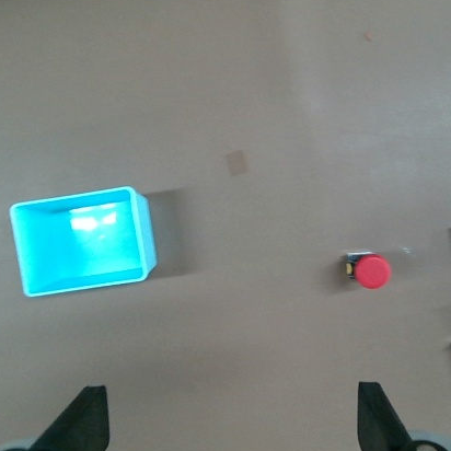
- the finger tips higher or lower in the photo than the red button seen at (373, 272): lower
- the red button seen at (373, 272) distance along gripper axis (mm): 310
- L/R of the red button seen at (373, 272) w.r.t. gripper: right
